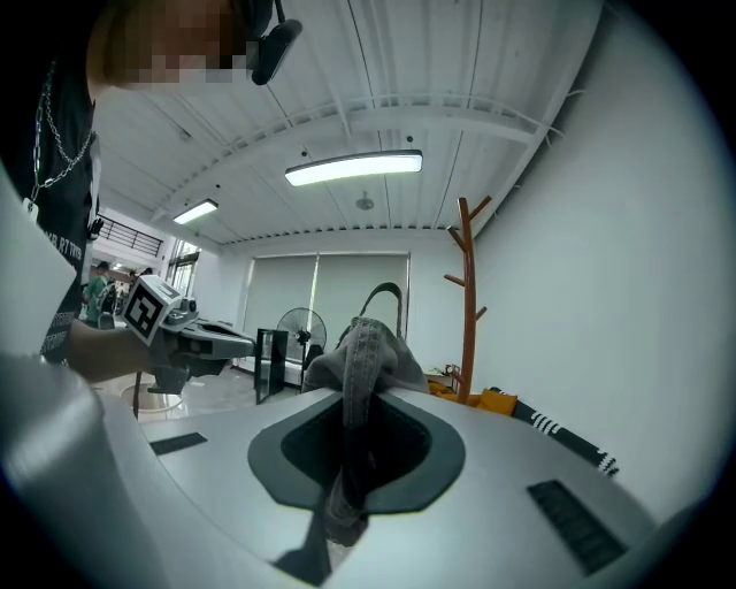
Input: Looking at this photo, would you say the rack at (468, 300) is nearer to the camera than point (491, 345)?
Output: yes
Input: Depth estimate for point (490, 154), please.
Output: about 1.2 metres
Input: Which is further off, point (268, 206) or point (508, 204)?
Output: point (268, 206)
